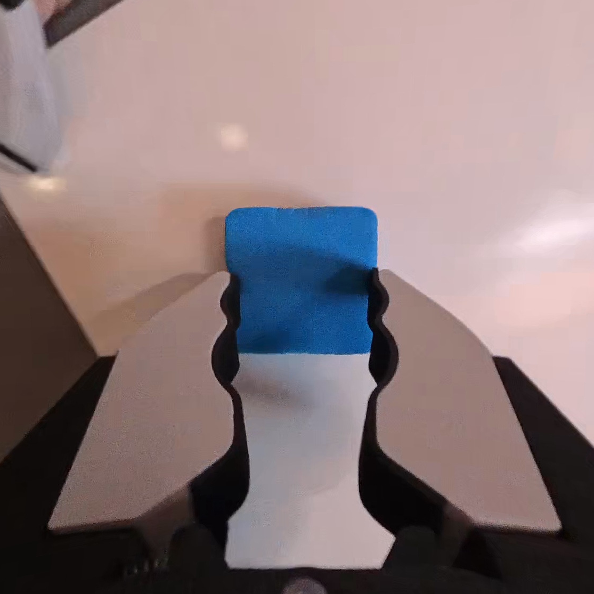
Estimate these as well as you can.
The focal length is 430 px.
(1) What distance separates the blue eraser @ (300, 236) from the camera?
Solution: 0.140 meters.
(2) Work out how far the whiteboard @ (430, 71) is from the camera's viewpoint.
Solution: 0.155 meters.
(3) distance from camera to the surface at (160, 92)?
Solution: 0.160 meters.
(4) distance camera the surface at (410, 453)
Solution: 0.071 meters.
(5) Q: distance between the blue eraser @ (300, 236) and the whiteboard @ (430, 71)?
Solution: 0.079 meters.
